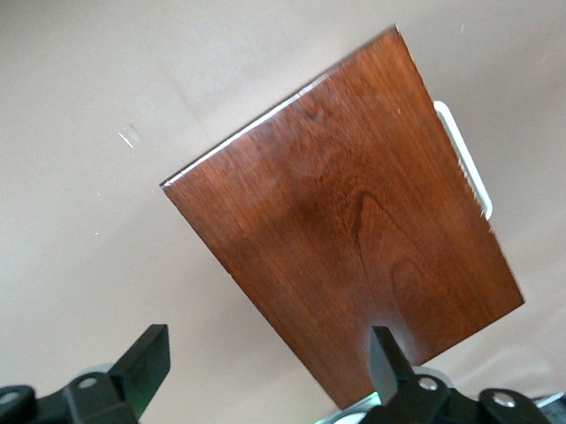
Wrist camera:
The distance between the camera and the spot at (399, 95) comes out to 31.3 cm.
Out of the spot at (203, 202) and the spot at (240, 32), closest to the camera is the spot at (203, 202).
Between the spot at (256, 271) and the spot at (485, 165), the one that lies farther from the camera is the spot at (485, 165).
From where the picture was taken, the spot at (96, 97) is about 47.9 cm away.
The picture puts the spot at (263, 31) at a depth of 47.4 cm.
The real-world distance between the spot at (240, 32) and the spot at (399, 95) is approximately 27.2 cm.
